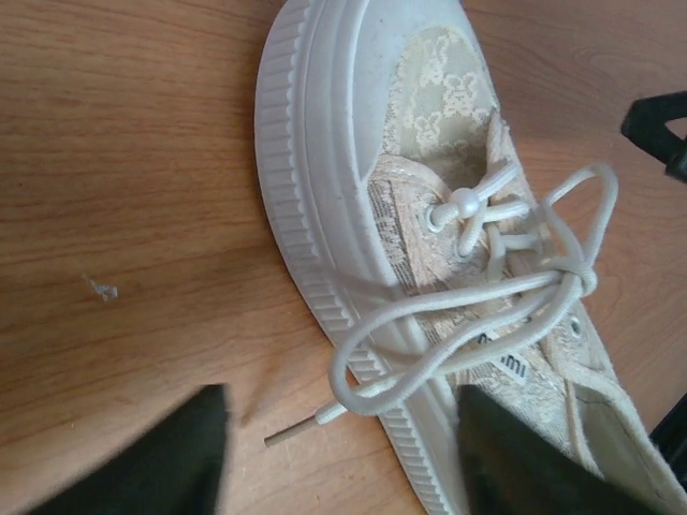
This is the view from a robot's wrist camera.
Given the spot at (x=603, y=276) and the knot at pixel (x=585, y=278), the farther one from the lens is the spot at (x=603, y=276).
The range from the camera to the spot at (x=159, y=54) is 13.2 centimeters.
By my estimate, the spot at (x=316, y=233) is 13.4 centimeters from the camera.
The camera is separated from the spot at (x=519, y=147) by 25.5 centimeters.
distance from the spot at (x=603, y=276) to the knot at pixel (x=585, y=278) is roughly 22.4 centimeters
The spot at (x=313, y=343) appears at a camera distance of 16.1 centimeters.
